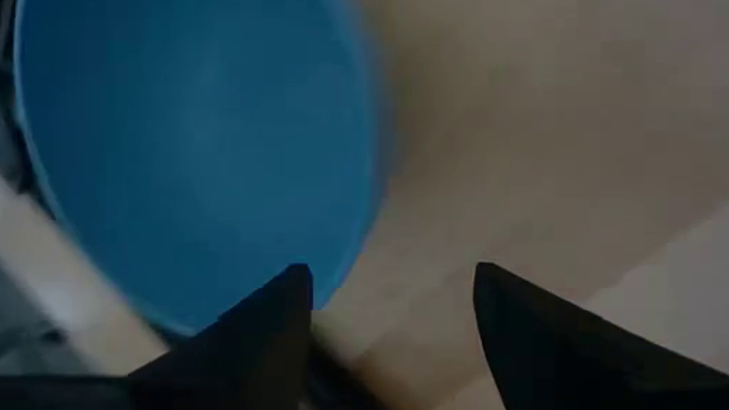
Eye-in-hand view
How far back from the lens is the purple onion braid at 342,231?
not found
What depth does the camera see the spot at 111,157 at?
194 millimeters
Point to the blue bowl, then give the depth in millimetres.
184,134, 215 millimeters
